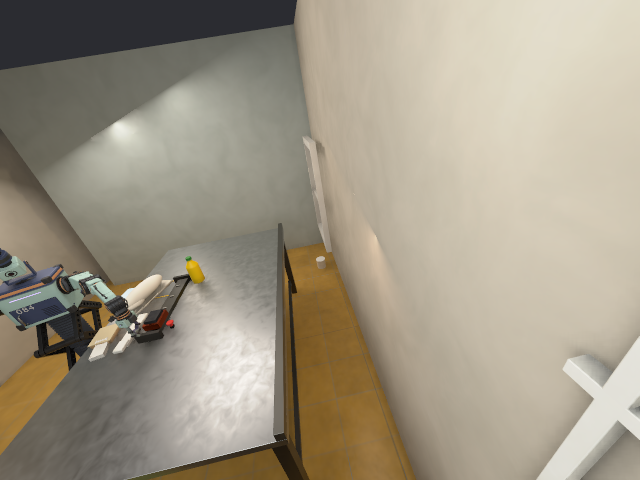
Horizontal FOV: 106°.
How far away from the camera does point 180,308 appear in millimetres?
1638

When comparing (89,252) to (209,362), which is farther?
(89,252)

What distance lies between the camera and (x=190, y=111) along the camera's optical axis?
2.798 metres

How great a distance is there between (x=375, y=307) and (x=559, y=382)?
3.721ft

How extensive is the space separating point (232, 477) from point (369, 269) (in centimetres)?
153.6

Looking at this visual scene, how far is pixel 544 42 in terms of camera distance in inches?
11.47

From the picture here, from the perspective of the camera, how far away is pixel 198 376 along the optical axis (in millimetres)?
1169

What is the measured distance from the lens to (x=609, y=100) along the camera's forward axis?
24.5 centimetres

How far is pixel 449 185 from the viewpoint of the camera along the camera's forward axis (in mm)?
527

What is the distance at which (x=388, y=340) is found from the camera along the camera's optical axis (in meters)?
1.330

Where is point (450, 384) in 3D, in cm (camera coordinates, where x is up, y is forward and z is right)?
(-42.8, 71.3, 38.7)

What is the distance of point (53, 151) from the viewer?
9.140ft

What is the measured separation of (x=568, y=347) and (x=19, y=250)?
4.468m

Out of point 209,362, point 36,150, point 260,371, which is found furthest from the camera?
point 36,150

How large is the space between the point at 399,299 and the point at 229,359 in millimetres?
899

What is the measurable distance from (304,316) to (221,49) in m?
2.993

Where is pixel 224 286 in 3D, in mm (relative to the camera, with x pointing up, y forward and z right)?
(-345, 1782, -708)

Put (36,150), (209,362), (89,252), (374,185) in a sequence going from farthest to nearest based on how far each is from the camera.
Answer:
(89,252)
(36,150)
(209,362)
(374,185)

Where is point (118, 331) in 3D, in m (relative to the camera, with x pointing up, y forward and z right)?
(-0.579, 1.522, -1.276)

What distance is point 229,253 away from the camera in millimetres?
2219

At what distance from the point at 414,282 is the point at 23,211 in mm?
4376

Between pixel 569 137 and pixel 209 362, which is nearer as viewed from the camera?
pixel 569 137

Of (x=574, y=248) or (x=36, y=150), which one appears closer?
(x=574, y=248)
